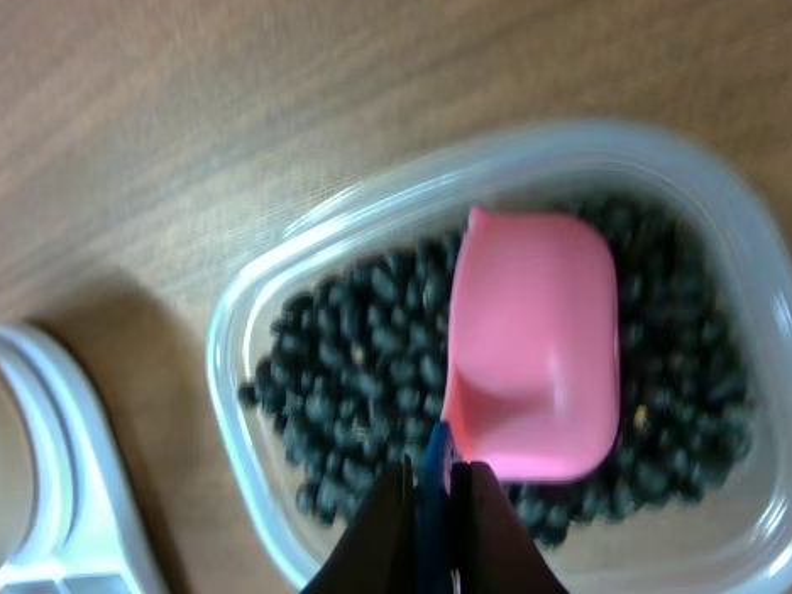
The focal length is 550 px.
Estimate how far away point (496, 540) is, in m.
0.065
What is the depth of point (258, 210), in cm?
25.0
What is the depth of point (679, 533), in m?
0.191
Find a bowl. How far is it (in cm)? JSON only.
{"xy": [737, 544], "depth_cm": 18.2}
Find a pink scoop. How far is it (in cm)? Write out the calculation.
Pixel: (530, 413)
Endpoints: (526, 479), (544, 214)
Apparent size = √((544 - 526)² + (479 - 214)²) = 266 px
Actual size ≈ 6.5 cm
Depth = focal length × actual size / apparent size = 550 × 6.5 / 266 = 13.4 cm
